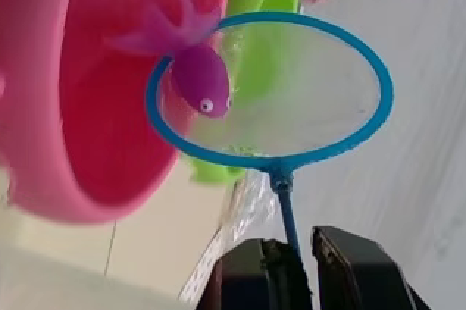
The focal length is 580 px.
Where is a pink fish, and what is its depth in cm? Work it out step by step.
Pixel: (197, 69)
Opposite edges: (142, 11), (228, 78)
Size in pixels = sqrt((228 - 142)^2 + (78 - 11)^2) = 109 px
Real size: about 3.7 cm
Depth = focal length * real size / size in pixels = 580 * 3.7 / 109 = 19.7 cm
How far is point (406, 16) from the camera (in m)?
0.72
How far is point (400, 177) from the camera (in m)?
0.74
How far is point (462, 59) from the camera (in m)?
0.70
